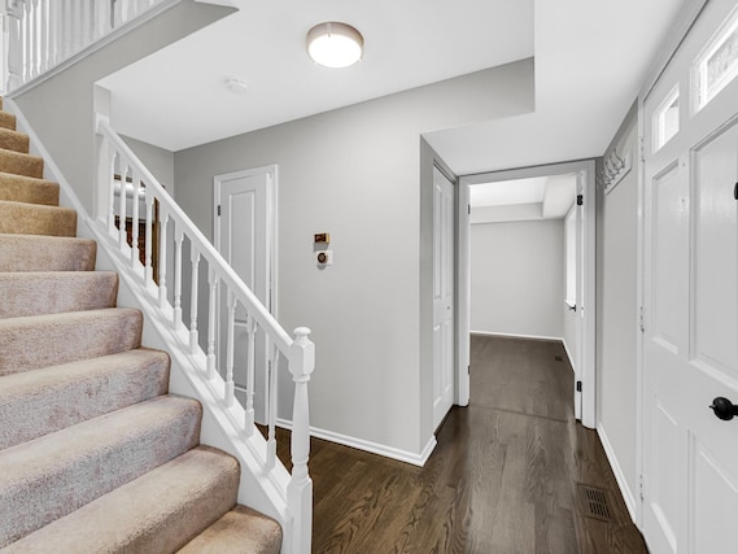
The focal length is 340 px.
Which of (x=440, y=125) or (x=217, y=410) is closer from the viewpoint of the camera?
(x=217, y=410)

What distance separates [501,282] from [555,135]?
4.78 metres

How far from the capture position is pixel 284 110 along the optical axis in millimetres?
2470

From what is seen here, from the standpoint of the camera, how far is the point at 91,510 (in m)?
1.15

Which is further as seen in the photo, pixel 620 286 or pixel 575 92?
pixel 620 286

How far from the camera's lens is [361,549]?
61.9 inches

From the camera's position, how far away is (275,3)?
4.92ft

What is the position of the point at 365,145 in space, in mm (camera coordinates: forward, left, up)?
(2359, 26, 903)

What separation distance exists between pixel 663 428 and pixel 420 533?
3.85ft

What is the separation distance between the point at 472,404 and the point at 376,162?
7.94ft

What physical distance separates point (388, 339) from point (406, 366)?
214mm

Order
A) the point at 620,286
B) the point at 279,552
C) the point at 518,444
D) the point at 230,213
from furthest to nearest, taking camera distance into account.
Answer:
the point at 230,213
the point at 518,444
the point at 620,286
the point at 279,552

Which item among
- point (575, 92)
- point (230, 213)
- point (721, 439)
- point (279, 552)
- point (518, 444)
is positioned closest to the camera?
point (721, 439)

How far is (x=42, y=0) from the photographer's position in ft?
8.38

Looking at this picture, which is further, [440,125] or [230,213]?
[230,213]

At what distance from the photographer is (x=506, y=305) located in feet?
22.0

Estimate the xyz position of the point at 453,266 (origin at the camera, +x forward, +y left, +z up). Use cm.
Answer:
(322, -79, 10)

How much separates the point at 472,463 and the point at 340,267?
1.60m

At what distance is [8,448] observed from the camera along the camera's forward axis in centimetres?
119

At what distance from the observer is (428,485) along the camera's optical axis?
6.65ft

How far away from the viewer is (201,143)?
10.3ft

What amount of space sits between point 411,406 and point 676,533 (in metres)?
1.31

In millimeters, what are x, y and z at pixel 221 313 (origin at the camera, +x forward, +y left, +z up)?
(3080, 1330, -327)
